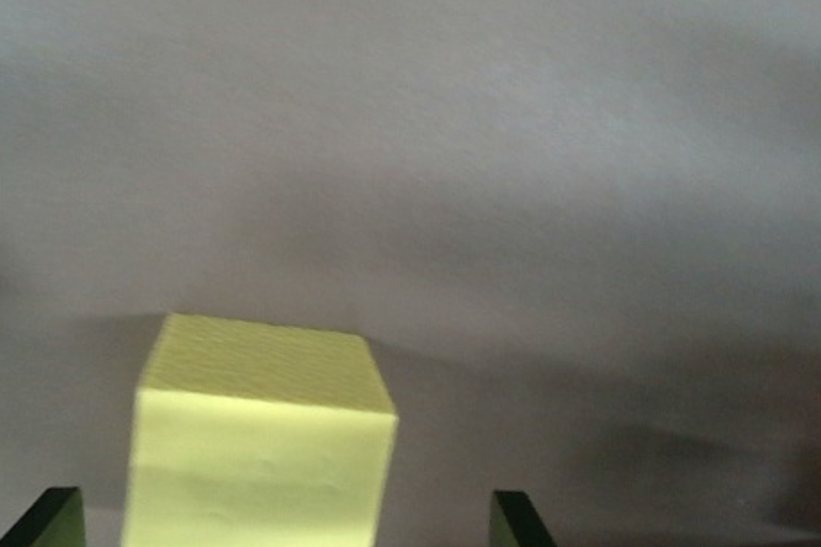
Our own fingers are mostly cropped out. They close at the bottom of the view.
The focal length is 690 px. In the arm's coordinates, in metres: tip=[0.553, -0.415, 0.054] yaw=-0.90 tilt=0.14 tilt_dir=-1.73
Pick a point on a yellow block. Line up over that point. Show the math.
Yellow block: pixel (262, 421)
Spot straight below the gripper: (286, 524)
Error right in the image ~ -0.005 m
Error up in the image ~ 0.028 m
Image right, in the arm's axes = (cos(yaw), sin(yaw)) = (cos(-0.90), sin(-0.90)) = (0.622, -0.783)
Image up, in the arm's axes = (-sin(yaw), cos(yaw)) = (0.783, 0.622)
Move = error right * image right + error up * image up = -0.005 * (0.622, -0.783) + 0.028 * (0.783, 0.622) = (0.019, 0.021) m
Target = tip + move = (0.553, -0.415) + (0.019, 0.021) = (0.572, -0.394) m
Length of the move = sqrt(0.019**2 + 0.021**2) = 0.028 m
Lined up before moving (within 0.02 m)? 0.028 >= 0.02, so no
